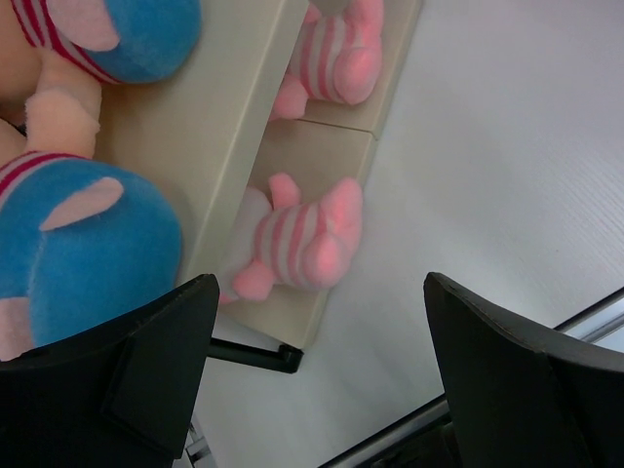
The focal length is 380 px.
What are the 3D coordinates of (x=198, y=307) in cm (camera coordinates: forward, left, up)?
(13.1, 4.1, -2.5)

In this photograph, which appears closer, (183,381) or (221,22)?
(183,381)

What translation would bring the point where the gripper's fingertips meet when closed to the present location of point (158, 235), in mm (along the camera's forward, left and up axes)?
(6, 66, 19)

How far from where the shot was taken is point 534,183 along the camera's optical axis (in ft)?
1.156

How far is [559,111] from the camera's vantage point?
1.163ft

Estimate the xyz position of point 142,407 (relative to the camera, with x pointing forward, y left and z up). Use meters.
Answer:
(0.094, 0.043, -0.043)

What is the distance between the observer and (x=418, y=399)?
0.357 m

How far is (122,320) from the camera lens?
10.0 cm

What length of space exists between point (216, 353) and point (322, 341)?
10.7cm

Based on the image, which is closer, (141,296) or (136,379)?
(136,379)

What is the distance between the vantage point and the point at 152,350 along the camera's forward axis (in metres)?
0.099

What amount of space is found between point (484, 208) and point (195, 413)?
0.380m

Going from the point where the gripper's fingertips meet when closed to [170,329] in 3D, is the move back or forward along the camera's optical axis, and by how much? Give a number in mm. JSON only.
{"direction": "back", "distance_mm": 40}

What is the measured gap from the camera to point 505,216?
0.357 meters

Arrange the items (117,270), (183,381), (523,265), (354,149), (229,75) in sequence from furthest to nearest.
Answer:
1. (354,149)
2. (523,265)
3. (229,75)
4. (117,270)
5. (183,381)

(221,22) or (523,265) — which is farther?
(523,265)

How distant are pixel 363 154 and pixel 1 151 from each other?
29.2 cm

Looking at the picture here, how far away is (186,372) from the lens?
0.394 feet

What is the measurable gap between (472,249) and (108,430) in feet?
1.123

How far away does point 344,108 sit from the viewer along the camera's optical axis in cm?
40.2

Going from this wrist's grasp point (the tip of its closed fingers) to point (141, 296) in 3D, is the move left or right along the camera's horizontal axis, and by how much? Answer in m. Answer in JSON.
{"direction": "left", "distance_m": 0.070}

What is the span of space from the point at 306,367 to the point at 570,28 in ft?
1.386

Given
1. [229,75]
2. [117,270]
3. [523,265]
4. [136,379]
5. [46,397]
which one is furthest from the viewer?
[523,265]

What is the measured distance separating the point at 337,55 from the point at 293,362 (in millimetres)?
294

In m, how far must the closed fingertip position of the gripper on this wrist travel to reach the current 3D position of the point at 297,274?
0.165

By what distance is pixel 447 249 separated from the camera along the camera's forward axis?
370 millimetres

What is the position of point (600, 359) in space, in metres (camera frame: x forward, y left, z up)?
(0.063, -0.048, -0.021)
